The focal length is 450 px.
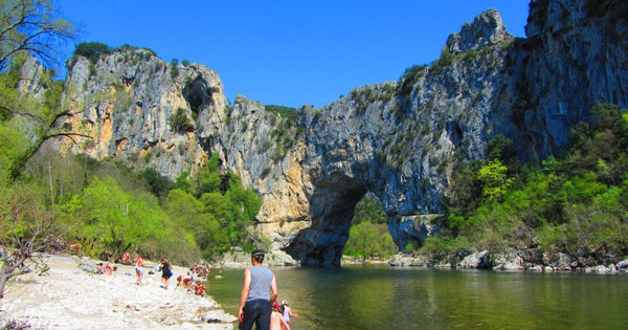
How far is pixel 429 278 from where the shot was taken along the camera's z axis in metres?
29.6

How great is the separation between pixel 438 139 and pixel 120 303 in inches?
1710

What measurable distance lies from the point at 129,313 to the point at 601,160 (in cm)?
3423

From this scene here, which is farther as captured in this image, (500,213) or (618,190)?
(500,213)

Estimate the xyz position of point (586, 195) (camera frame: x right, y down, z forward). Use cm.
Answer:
(1969, 219, 3266)

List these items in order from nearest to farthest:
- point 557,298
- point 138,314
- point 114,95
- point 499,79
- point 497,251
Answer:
point 138,314 < point 557,298 < point 114,95 < point 497,251 < point 499,79

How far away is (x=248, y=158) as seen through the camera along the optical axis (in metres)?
73.6

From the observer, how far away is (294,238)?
67.9m

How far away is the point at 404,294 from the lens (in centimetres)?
2084

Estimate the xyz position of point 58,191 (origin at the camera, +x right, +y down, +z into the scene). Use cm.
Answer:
(-1949, 199, 3444)

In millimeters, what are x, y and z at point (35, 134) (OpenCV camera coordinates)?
(-12113, -1318, 19641)

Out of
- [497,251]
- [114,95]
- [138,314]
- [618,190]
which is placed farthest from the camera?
[497,251]

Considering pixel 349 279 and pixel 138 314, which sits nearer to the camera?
pixel 138 314

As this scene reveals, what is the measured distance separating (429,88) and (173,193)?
3423 cm

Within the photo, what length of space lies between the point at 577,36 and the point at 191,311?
40.8 meters

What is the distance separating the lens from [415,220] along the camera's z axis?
175ft

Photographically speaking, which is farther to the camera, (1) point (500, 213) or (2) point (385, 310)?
(1) point (500, 213)

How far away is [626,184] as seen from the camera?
3055 centimetres

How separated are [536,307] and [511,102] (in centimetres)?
3720

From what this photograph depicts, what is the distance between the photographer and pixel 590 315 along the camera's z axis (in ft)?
42.2

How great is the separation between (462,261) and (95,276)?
1241 inches

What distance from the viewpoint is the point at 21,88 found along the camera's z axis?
1730cm

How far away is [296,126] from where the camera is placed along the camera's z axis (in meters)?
70.7
